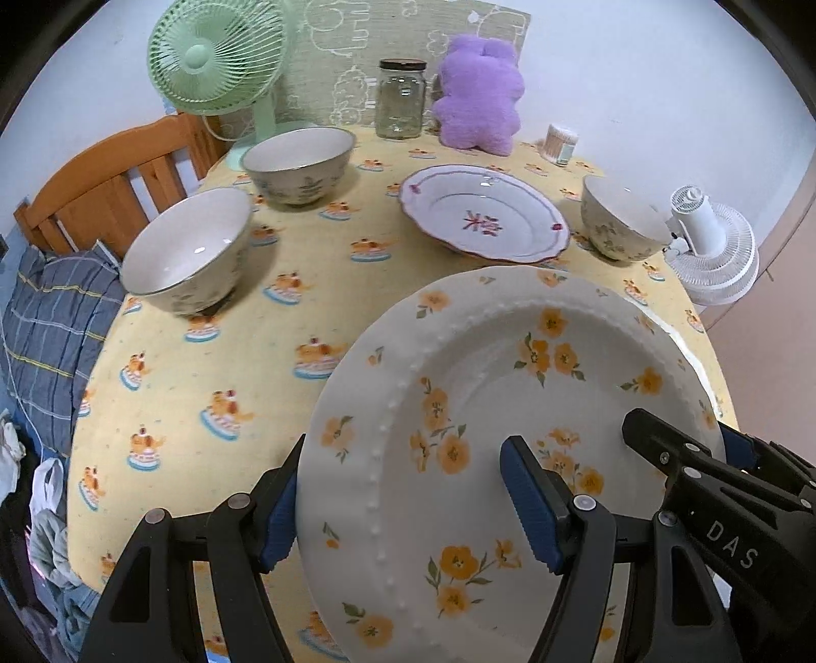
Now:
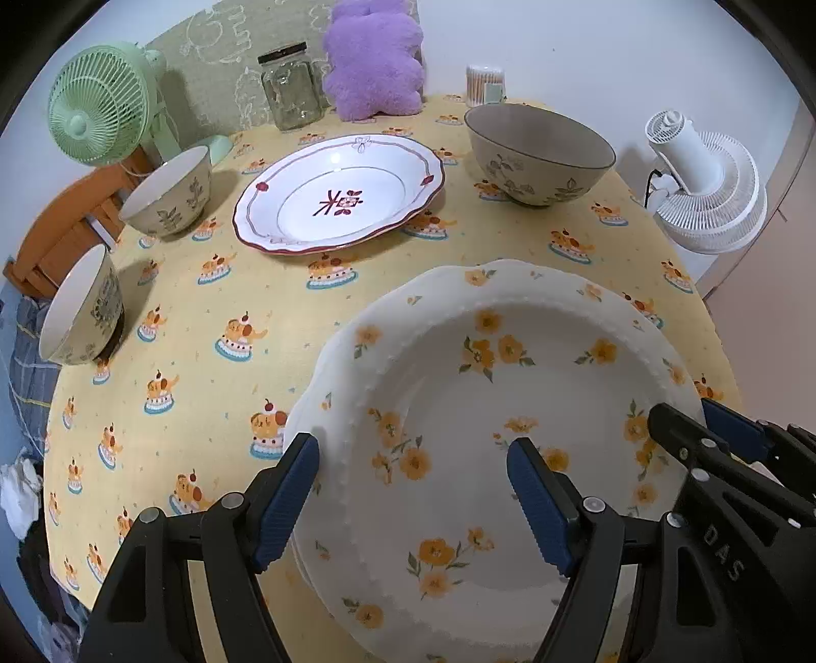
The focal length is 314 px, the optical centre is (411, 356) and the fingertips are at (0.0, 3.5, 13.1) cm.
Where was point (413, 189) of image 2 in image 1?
[544, 231]
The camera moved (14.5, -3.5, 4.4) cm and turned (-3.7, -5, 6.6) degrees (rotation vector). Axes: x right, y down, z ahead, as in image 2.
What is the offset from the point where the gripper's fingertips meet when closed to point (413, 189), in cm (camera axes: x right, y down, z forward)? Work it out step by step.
Match in image 1: (544, 231)
Lens distortion: too large to triangulate
Depth by eye ≈ 22.3 cm
Right of the camera ≈ 0.1 cm
Down from the camera ≈ -13.1 cm
Offset = (right, down, depth) - fingertips = (0.1, -13.1, 22.3) - (0.0, 3.5, 13.1) = (0.1, -16.6, 9.2) cm
Between the fingers? no
